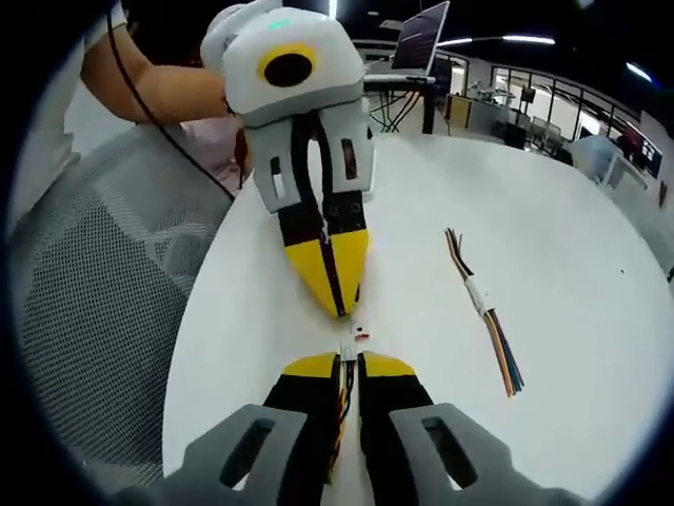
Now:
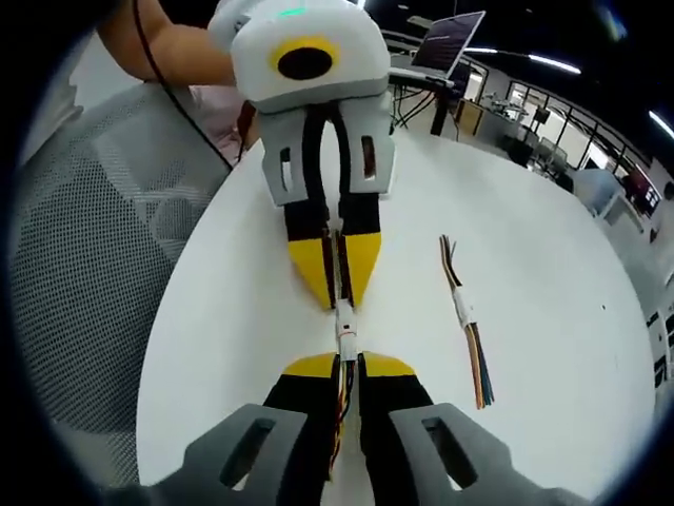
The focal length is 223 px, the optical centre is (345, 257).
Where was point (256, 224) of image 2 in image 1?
[263, 245]
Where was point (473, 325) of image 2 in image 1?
[491, 311]
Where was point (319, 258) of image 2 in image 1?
[319, 263]
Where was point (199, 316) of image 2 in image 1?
[216, 338]
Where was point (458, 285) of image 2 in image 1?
[470, 274]
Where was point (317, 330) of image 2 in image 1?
[328, 335]
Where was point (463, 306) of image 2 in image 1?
[478, 294]
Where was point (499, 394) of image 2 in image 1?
[528, 379]
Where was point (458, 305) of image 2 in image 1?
[473, 294]
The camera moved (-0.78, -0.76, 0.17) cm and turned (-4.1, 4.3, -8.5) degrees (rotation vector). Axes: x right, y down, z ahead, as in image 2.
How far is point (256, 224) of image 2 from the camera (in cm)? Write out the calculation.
Same point in image 1: (263, 245)
Lens distortion: small
Corrected for the turn = (263, 245) rotated by (4.1, -4.3, 8.5) degrees = (247, 215)
Parallax in x = 247 - 256 = -9 px, too small to triangulate
Depth ≈ 19.5 cm
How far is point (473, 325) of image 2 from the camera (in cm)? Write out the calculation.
Same point in image 1: (491, 311)
Lens distortion: too large to triangulate
Depth ≈ 14.1 cm
